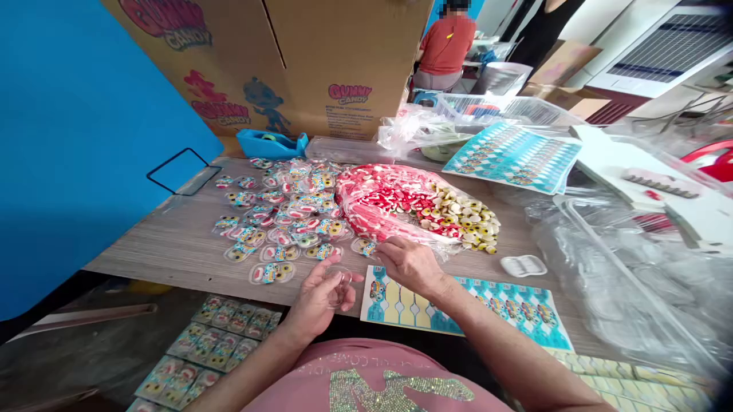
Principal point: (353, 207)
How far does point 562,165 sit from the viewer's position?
42.6 centimetres

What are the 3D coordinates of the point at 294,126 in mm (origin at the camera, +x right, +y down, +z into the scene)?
(-187, -340, 570)

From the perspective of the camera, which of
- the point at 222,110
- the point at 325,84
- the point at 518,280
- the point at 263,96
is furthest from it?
the point at 222,110

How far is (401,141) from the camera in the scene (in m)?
0.51

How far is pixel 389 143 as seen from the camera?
0.50 m

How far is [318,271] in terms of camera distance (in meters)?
0.31

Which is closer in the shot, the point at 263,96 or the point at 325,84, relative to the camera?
the point at 325,84

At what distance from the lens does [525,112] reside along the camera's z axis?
0.78 metres

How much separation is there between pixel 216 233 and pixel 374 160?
1.612 ft

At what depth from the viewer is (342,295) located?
0.30m

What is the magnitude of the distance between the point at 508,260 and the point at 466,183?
31.9 centimetres

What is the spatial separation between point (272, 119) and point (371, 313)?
710 mm

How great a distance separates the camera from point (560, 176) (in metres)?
0.39

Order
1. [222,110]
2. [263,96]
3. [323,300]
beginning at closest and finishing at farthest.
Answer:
[323,300] → [263,96] → [222,110]

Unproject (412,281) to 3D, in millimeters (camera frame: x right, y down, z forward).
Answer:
(84, 140, 257)

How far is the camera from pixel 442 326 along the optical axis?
0.30 m

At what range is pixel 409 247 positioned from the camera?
27.5 cm

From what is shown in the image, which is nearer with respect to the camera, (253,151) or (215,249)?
(215,249)

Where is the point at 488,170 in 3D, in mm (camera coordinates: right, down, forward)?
(319, -116, 428)

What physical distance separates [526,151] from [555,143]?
0.14 m

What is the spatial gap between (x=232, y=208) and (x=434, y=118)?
72.5cm

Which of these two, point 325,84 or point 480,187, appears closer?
point 325,84

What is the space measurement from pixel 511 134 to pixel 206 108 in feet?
2.96
